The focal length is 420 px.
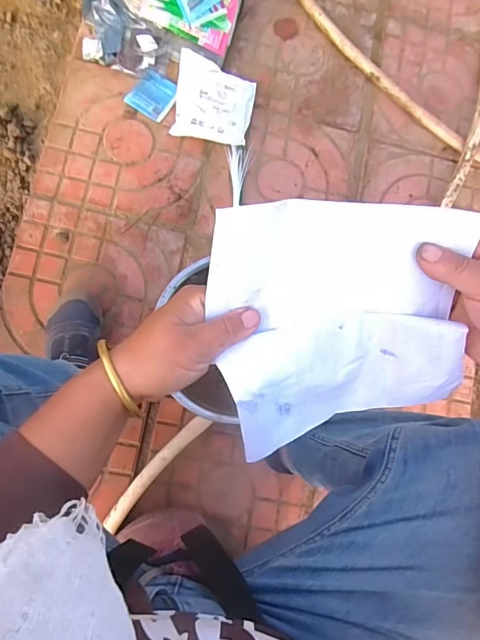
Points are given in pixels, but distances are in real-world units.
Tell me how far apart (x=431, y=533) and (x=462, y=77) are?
3.142ft

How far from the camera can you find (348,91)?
0.886 meters

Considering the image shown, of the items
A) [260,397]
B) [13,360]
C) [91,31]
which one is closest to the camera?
[260,397]

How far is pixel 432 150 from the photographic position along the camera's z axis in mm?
887

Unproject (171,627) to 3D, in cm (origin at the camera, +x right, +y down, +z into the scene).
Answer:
(-4.0, 17.9, 24.8)

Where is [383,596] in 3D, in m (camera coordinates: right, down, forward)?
(0.122, 0.234, 0.359)

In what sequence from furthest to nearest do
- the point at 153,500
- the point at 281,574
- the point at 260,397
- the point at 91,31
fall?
the point at 91,31 > the point at 153,500 > the point at 281,574 > the point at 260,397

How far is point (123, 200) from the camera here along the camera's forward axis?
79.6 cm

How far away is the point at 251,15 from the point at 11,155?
22.68 inches

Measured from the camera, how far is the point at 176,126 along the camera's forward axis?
2.669ft

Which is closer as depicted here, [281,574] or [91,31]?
[281,574]

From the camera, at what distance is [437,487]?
1.227 feet

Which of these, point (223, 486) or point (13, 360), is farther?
point (223, 486)

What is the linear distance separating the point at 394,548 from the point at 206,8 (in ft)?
3.174

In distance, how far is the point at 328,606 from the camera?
0.377 m

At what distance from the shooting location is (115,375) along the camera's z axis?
0.307 m

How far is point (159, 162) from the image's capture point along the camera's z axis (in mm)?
819

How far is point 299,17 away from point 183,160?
417 mm

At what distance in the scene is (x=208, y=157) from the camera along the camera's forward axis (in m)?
0.830

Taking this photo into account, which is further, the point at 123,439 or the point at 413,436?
the point at 123,439

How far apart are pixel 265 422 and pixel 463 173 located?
0.764 meters

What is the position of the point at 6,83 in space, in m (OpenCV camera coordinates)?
(-0.451, -0.457, 0.822)

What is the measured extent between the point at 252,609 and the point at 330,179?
743mm
